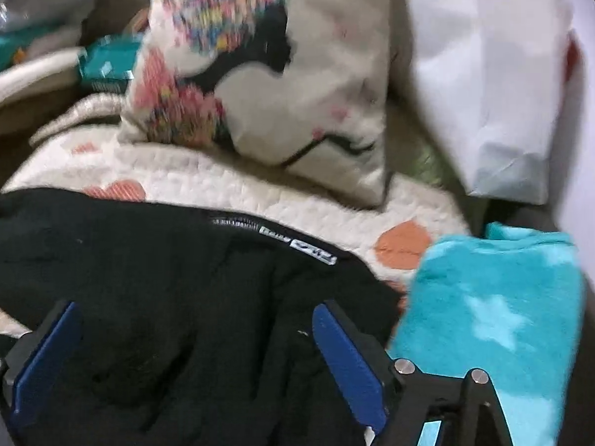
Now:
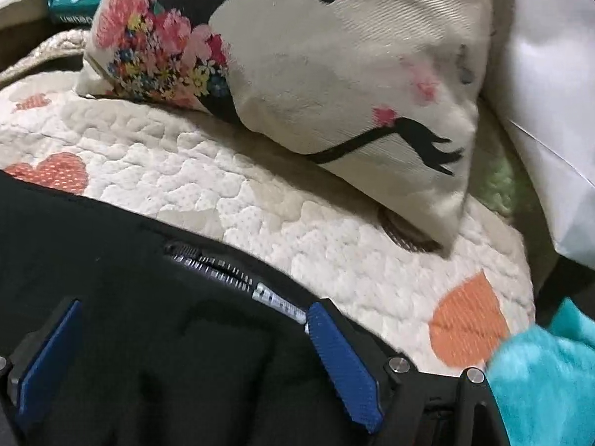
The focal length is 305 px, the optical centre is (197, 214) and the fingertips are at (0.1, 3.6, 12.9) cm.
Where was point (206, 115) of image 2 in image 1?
[214, 149]
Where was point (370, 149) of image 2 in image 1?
[312, 153]
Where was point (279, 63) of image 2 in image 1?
[257, 112]
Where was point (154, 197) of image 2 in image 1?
[191, 199]
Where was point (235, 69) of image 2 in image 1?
[232, 119]
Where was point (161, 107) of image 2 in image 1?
[184, 147]
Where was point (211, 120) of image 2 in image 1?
[218, 152]
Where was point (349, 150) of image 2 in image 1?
[300, 156]
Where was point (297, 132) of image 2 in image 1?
[270, 151]
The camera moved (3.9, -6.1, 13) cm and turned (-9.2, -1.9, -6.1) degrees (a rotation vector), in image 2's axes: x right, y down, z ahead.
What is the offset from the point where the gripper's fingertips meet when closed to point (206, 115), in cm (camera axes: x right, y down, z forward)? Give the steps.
Same point in image 1: (214, 149)
Lens distortion: small
Without the rotation = (214, 149) rotated by (9.2, 1.9, 6.1) degrees = (235, 98)
Shift in x = 235 - 206 = 29 px
Pixels from centre = 235 - 197 = 38 px
Depth = (focal length * move right - pixels from centre * move ahead) / shift = (305 * 3.9 - 38 * 13) / 29 = (1189.5 - 494) / 29 = 695.5 / 29 = 24.0 cm
Right of the camera ~ 0.8 cm
Down from the camera ~ -8.2 cm
Offset = (right, down, depth) - fingertips = (0.8, -8.2, 24.0) - (0.1, 3.6, 12.9) = (0.7, -11.8, 11.1) cm
Between the fingers? no
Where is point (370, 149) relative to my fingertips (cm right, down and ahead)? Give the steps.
Same point in image 1: (312, 153)
Lens distortion: too large to triangulate
Depth by eye ~ 16.0 cm
Right of the camera ~ 10.5 cm
Down from the camera ~ -4.0 cm
Offset = (right, down, depth) - fingertips = (10.5, -4.0, 16.0) - (0.1, 3.6, 12.9) = (10.4, -7.6, 3.1) cm
Between the fingers? no
